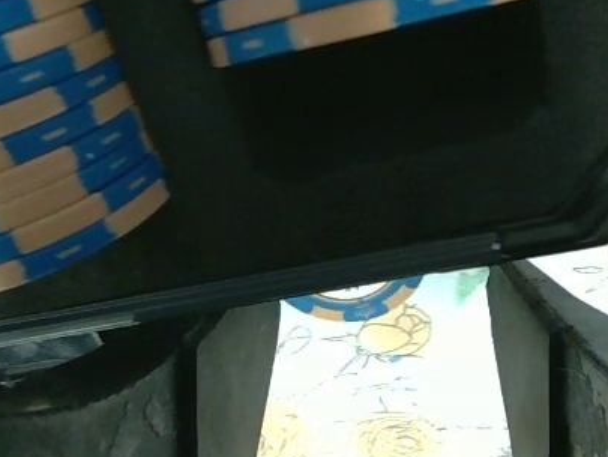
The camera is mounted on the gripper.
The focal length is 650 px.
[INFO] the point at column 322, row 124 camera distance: 86 mm
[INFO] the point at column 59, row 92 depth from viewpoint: 75 mm
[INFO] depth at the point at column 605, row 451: 68 mm
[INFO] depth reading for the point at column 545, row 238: 86 mm
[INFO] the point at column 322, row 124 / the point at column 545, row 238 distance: 34 mm
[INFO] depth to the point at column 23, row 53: 71 mm
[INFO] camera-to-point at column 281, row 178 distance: 87 mm
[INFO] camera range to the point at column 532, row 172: 82 mm
